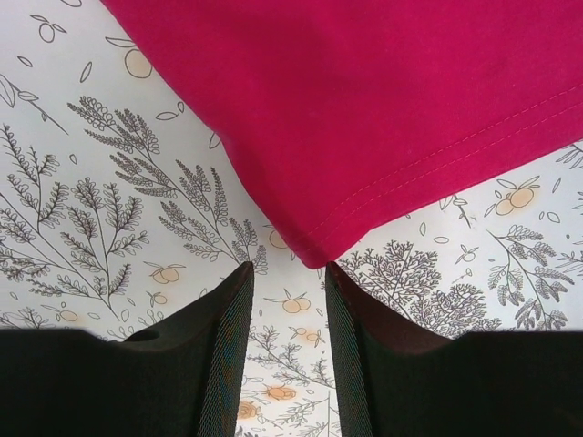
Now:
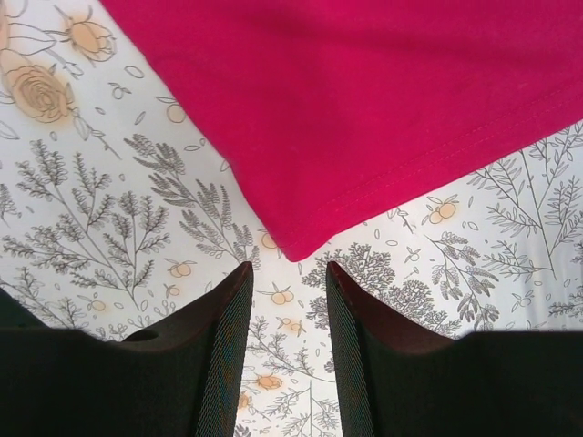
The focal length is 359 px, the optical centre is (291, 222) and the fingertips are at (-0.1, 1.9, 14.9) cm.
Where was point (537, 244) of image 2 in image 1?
out of view
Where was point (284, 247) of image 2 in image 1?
[300, 250]
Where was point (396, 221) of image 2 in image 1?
[450, 213]
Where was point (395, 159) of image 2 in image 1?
[459, 129]
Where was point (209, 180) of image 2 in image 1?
[193, 161]
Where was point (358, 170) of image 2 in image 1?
[405, 145]
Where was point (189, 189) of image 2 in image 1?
[167, 174]
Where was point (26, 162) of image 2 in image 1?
out of view
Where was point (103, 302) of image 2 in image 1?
[74, 312]
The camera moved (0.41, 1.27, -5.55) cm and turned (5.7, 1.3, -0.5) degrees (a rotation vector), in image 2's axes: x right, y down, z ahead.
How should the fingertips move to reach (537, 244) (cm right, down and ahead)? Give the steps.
Same point in image 1: out of view, so can't triangulate
Depth ≈ 22.7 cm
Right of the camera ≈ 15.8 cm
Down from the camera ≈ 1.4 cm
From the fingertips = (right, down, depth) - fingertips = (15.8, 1.4, 22.7) - (-0.1, 1.9, 14.9) = (15.9, -0.5, 7.8) cm
Between the fingers? no
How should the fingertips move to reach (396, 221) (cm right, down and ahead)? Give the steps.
Same point in image 1: (450, 213)
Lens distortion: small
Without the rotation = (450, 213) rotated by (-5.7, -1.3, 0.5) degrees = (441, 250)
Shift in x = 441 - 396 = 45 px
Pixels from centre = 441 - 291 = 150 px
Depth = (focal length · move right - pixels from centre · move ahead) / shift = (359 · 0.41 - 150 · (-5.55)) / 45 = (147.19 - (-832.5)) / 45 = 979.69 / 45 = 21.8 cm
Right of the camera = (x - centre x) · depth / focal length = (396 - 291) · 21.8 / 359 = 6.4 cm
Down from the camera = (y - centre y) · depth / focal length = (221 - 222) · 21.8 / 359 = -0.1 cm
From the fingertips = (right, down, depth) - fingertips = (6.4, -0.1, 21.8) - (-0.1, 1.9, 14.9) = (6.5, -2.0, 6.9) cm
Between the fingers? no
